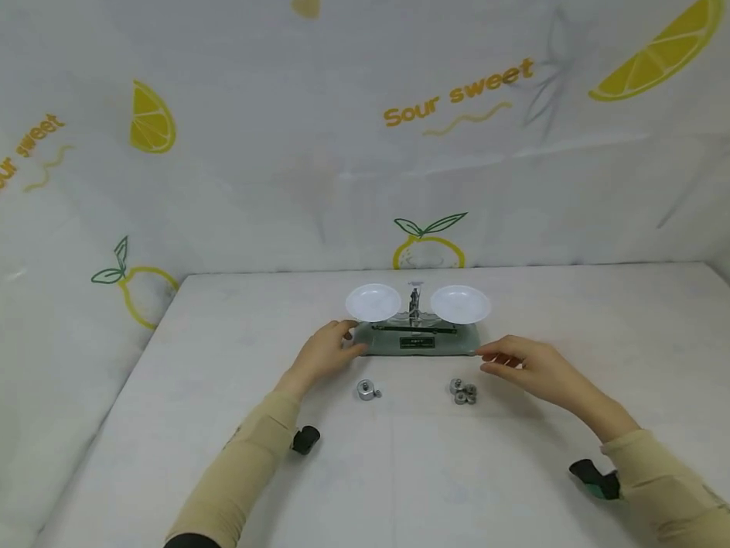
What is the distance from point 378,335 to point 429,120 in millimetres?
350

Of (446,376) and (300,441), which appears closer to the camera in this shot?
(300,441)

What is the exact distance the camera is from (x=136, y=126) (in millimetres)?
470

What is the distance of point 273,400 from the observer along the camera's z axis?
16.53 inches

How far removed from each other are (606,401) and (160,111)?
0.639 metres

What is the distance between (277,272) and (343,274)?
143 mm

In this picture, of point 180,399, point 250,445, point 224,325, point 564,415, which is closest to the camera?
point 250,445

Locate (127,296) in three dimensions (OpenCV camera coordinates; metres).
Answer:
(-0.433, 0.046, 0.620)

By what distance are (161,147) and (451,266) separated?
53.6cm

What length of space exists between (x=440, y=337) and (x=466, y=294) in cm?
8.6

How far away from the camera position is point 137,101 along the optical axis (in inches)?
17.08

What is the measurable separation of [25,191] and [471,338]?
686mm

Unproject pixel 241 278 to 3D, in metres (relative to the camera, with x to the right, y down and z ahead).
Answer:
(-0.268, 0.010, 0.760)

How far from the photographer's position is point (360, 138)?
487mm

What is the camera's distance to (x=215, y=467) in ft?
1.177

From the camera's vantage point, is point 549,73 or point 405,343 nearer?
point 549,73

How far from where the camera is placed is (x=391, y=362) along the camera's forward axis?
1.885 ft

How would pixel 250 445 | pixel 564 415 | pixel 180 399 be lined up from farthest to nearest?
pixel 180 399 → pixel 564 415 → pixel 250 445

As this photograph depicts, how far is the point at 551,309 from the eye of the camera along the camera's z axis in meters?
0.618

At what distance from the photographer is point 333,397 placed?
0.541 meters

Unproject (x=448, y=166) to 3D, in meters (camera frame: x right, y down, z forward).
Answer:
(0.116, -0.167, 0.522)

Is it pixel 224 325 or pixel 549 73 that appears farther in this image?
pixel 224 325

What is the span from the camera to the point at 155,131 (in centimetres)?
47.1
